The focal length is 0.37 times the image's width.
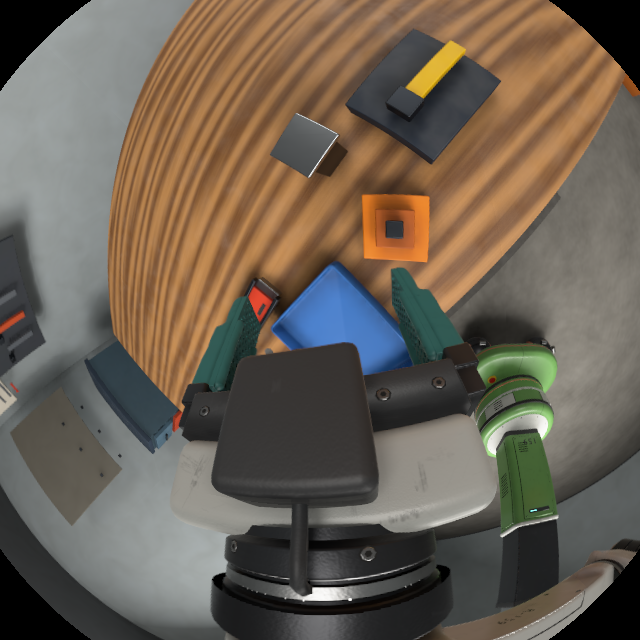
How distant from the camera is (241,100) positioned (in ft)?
0.91

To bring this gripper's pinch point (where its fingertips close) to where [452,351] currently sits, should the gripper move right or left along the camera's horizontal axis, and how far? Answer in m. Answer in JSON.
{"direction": "right", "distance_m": 0.051}

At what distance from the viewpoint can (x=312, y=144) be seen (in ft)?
0.72

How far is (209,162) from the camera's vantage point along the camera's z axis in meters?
0.35

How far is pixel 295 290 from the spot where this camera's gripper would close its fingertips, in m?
0.27

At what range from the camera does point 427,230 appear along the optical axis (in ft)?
0.89

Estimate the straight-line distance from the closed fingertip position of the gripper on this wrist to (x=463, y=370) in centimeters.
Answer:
10.3

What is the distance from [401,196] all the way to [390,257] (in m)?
0.09

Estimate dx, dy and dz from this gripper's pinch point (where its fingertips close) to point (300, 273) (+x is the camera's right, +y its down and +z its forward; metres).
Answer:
(-0.034, -0.066, 0.243)

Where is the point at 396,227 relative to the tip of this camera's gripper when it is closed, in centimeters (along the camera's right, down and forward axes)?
(9.0, -9.5, 9.8)

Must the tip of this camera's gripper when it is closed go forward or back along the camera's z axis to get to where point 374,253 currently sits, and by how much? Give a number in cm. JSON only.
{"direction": "forward", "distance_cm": 15.5}

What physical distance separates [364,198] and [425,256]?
0.11 metres

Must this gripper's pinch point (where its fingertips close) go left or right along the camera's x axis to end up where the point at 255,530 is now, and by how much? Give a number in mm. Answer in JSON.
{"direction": "left", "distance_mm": 16}

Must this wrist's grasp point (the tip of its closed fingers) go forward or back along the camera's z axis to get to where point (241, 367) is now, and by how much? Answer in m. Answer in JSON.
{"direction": "back", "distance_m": 0.101}

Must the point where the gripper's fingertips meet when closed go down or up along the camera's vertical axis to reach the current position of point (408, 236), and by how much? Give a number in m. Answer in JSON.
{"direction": "up", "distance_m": 0.089}

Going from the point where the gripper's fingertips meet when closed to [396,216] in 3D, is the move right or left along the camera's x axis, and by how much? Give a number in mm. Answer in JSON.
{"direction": "right", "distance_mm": 93}

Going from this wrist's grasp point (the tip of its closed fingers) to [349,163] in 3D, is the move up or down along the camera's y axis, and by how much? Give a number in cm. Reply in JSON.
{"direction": "up", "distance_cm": 21.2}

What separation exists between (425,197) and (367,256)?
115 mm

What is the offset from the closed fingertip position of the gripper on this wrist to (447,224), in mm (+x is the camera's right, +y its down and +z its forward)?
(179, -120, 125)

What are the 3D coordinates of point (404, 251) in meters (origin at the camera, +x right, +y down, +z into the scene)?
(0.114, -0.092, 0.296)
